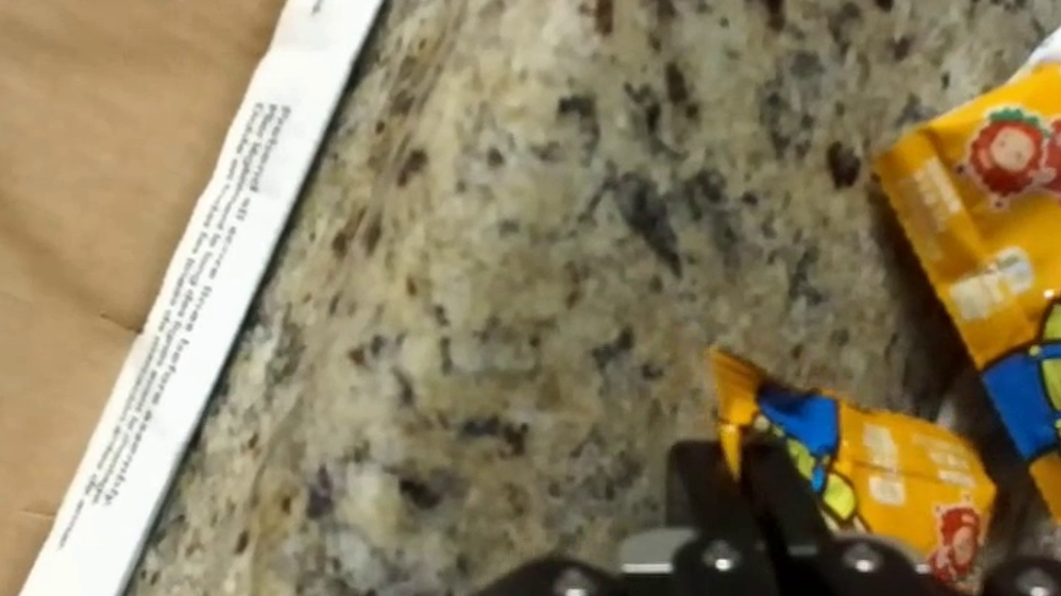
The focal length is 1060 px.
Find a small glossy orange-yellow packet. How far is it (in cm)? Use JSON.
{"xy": [901, 485], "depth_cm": 18.2}
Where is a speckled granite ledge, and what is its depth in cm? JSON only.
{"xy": [656, 54], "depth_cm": 16.0}
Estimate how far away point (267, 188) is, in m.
0.21
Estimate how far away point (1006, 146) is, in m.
0.19
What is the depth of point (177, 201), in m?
0.23
